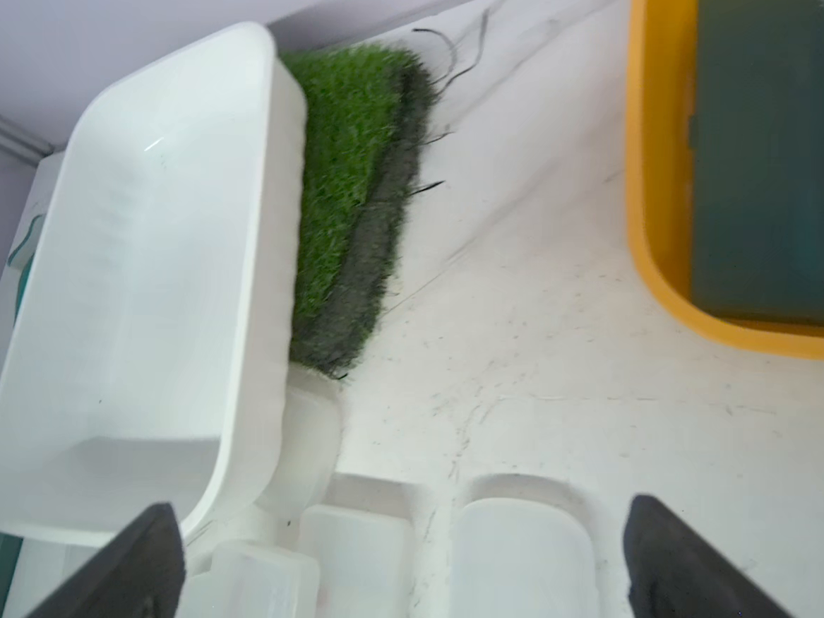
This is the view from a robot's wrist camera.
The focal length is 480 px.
the green case seen at (778, 221) L/R = right
